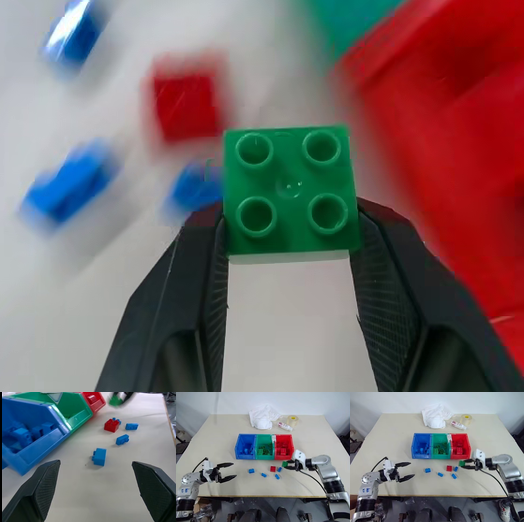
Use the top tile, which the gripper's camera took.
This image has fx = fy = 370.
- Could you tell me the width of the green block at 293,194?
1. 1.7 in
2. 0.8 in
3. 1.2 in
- 3
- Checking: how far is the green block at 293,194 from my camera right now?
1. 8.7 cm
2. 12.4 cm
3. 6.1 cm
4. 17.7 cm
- 1
